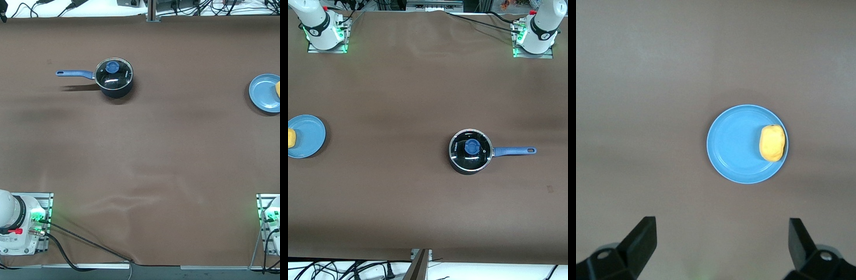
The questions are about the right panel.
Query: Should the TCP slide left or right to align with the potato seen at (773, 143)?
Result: right
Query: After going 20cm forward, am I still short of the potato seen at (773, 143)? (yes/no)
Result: yes
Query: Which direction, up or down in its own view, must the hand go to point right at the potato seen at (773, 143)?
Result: up
